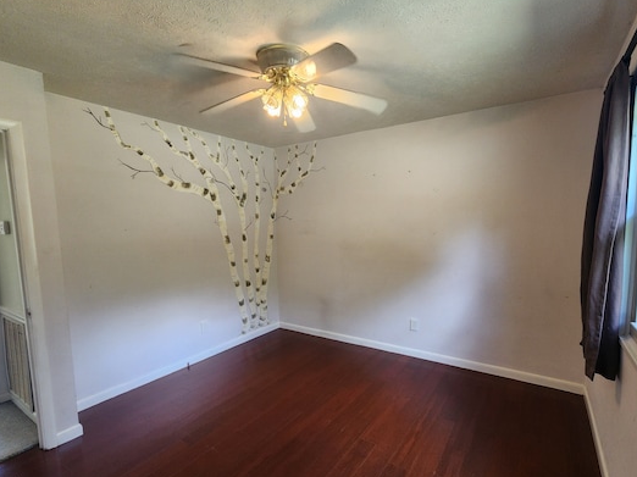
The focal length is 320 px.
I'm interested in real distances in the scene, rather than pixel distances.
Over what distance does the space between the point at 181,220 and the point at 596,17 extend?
3.20m

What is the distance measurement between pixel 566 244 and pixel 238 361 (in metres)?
3.13

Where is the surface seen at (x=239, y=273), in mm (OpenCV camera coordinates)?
(-875, 418, 3705)

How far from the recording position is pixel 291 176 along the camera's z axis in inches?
155

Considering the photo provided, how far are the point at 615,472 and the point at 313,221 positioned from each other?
316cm

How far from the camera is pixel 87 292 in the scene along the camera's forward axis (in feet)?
8.44

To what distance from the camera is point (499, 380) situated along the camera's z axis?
2.57 metres

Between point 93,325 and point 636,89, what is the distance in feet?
12.1

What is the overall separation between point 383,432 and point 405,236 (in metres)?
1.76

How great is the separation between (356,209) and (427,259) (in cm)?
94

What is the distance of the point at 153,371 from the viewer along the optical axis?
292 cm

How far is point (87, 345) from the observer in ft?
8.40

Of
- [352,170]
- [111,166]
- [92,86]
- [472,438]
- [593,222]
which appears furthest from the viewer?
[352,170]

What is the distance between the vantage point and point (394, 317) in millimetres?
3230

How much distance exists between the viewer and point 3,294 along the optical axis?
2.62m

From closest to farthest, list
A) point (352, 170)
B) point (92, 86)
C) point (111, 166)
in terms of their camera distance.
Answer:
point (92, 86)
point (111, 166)
point (352, 170)

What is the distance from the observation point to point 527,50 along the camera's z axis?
5.55 ft

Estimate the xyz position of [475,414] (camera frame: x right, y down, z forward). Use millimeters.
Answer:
(1151, 1286, 2154)

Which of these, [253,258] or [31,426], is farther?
[253,258]

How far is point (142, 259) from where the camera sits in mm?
2888

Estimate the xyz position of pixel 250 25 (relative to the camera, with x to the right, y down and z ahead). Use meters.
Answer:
(-0.30, -0.97, 1.55)

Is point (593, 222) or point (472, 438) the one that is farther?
point (472, 438)

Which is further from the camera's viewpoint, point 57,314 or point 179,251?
point 179,251
